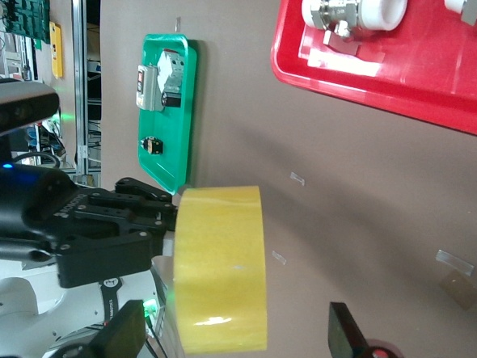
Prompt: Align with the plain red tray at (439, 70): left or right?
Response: Right, no doubt.

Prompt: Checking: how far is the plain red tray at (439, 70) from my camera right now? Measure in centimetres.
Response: 27.5 cm from the camera.

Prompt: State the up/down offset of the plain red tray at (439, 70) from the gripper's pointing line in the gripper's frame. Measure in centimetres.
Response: Approximately 15.6 cm up.

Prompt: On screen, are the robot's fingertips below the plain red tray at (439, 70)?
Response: Yes.

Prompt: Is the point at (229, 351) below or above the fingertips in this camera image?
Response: In the camera image, the point at (229, 351) is below the fingertips.

